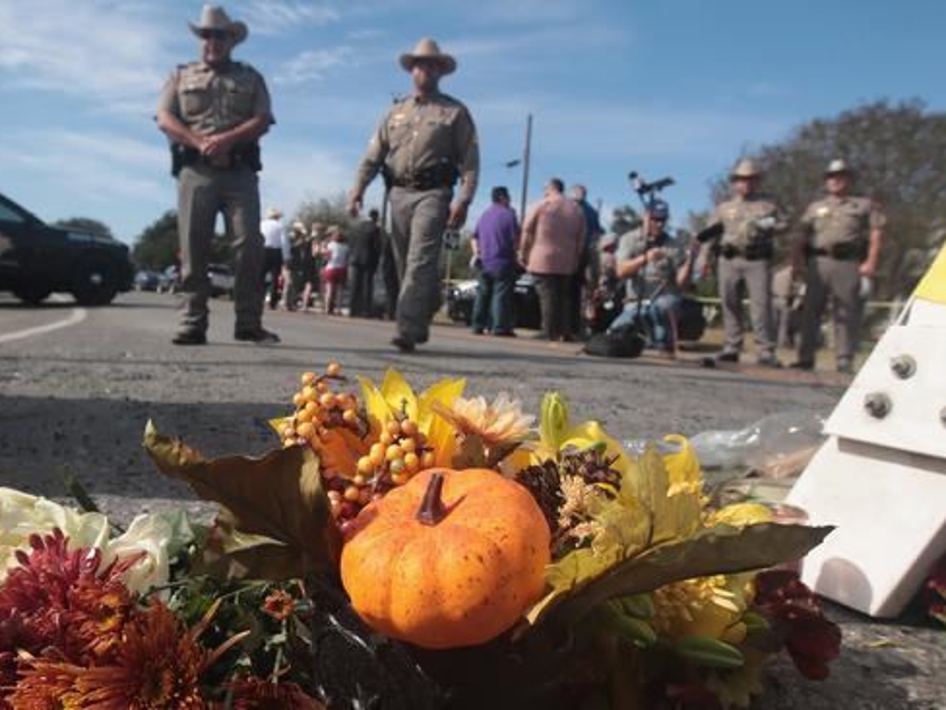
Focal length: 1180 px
which farther the green leaf at (669,567) or the point at (241,606): the point at (241,606)
the orange pumpkin at (446,557) camera distance: 51.0 centimeters
the point at (369,476) depth from viewpoint: 60.2 centimeters
more distant: the point at (458,604) or the point at (483,454): the point at (483,454)
